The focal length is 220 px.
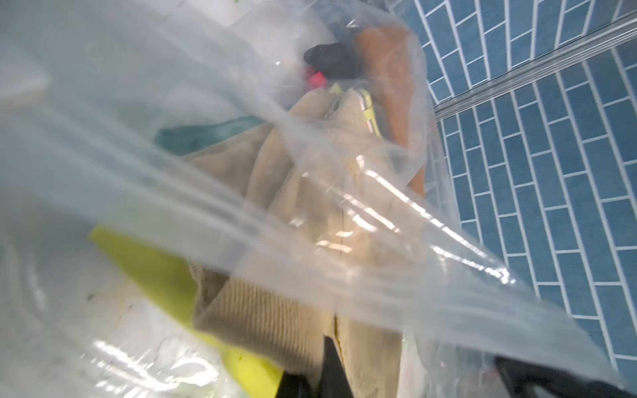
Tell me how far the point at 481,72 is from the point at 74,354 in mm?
840

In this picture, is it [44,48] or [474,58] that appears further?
[474,58]

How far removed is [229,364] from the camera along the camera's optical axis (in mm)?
173

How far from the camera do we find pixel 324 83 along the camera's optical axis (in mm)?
251

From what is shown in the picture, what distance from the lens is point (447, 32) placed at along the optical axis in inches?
18.49

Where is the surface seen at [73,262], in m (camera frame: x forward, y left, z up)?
(0.129, 0.138, -0.026)

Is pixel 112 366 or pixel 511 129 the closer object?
pixel 112 366

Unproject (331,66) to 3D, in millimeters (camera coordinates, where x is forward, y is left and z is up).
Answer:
(259, -23, 160)

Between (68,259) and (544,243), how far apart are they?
0.78 metres

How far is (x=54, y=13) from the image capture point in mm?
140

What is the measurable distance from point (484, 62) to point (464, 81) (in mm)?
59

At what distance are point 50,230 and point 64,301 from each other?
0.126 feet

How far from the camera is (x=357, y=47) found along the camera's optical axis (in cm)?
26.9

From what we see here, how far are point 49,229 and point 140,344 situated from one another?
8.3cm

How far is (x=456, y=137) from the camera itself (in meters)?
0.67

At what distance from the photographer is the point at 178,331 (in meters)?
0.16

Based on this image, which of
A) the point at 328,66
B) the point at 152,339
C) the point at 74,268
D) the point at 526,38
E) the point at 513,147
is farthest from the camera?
the point at 513,147

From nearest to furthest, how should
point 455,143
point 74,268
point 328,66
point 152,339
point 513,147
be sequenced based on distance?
point 74,268 < point 152,339 < point 328,66 < point 513,147 < point 455,143

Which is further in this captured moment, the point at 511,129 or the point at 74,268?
the point at 511,129

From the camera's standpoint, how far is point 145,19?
175 millimetres

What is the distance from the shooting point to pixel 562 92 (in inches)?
20.77

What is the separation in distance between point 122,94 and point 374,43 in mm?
263

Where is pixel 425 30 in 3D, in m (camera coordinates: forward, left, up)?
(0.463, -0.236, 0.356)
